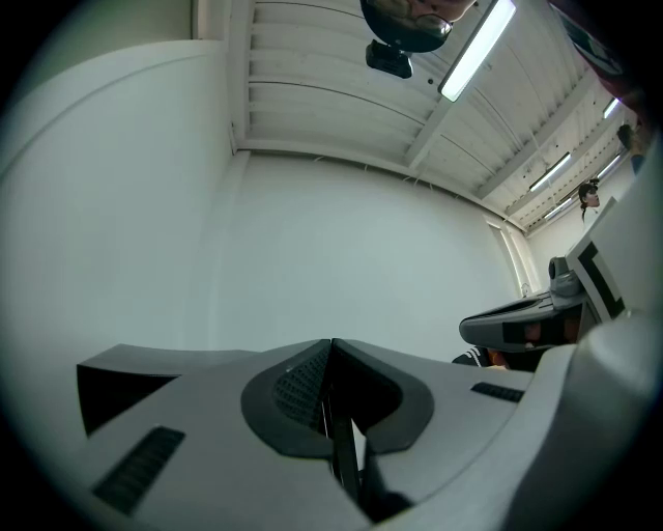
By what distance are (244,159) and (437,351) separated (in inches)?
102.81

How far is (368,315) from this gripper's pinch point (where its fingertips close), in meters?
1.073

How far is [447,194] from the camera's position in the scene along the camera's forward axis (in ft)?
7.083

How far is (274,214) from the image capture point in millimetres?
1214

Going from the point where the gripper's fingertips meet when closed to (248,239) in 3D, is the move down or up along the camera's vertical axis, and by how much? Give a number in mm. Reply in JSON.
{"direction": "up", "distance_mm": 241}

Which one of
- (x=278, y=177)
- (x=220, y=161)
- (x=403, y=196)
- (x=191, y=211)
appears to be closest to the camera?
(x=191, y=211)

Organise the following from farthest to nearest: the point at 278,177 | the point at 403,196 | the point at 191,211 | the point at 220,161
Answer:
the point at 403,196 > the point at 278,177 > the point at 220,161 > the point at 191,211

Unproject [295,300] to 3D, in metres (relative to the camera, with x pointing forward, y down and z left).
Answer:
(1.017, 0.242, 0.229)

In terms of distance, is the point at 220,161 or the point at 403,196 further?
the point at 403,196

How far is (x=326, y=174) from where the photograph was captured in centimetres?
156.1

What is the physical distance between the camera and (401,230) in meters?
1.508

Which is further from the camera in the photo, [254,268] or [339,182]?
[339,182]

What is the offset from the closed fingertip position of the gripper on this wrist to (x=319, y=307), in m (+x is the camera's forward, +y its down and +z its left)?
(0.928, 0.241, 0.079)

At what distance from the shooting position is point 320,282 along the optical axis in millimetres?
1104

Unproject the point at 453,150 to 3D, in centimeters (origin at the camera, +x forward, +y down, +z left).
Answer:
(160.7, -163.4, -177.3)

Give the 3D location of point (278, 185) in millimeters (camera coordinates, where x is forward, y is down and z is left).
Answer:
(1344, -746, 489)

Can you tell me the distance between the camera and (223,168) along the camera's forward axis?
1.153 metres

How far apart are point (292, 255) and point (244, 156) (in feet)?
4.192

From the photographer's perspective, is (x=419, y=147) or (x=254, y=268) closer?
(x=254, y=268)

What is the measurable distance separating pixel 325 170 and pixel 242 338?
174.8 cm

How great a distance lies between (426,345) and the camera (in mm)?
1101

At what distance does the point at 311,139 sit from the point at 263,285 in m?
1.654

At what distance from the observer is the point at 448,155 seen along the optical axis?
66.20 inches

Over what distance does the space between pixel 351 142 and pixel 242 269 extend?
1.836m

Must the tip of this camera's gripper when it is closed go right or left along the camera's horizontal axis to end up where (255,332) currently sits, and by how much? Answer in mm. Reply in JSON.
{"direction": "left", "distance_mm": 471}

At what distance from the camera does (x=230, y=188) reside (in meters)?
1.164

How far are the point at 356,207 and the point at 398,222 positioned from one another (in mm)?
477
